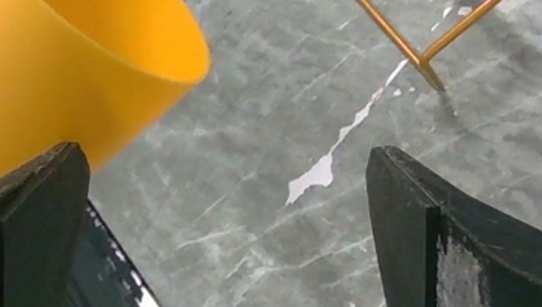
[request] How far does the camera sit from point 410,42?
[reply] approx. 37.2 cm
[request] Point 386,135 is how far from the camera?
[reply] approx. 36.6 cm
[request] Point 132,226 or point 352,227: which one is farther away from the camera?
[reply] point 132,226
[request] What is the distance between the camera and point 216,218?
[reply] approx. 40.6 cm
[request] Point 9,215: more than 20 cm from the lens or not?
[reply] no
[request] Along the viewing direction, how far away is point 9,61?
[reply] approx. 12.5 cm
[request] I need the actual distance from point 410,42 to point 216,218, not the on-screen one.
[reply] approx. 15.9 cm
